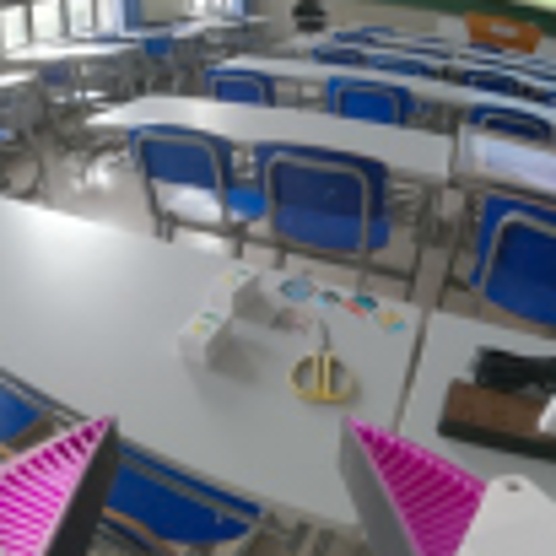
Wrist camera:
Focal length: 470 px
The depth of the point at (299, 67) exceeds that of the point at (143, 175) by 0.87 m.
The direct distance between the point at (299, 67) and the point at (510, 342) works out to 2.13 m.
As the crow flies, the point at (137, 78) to the point at (83, 170) is 1.31 m.
Seen from the camera, the point at (137, 78) lies at a depth of 4.01 m.
The camera is separated from the point at (510, 342) by 0.68 m.
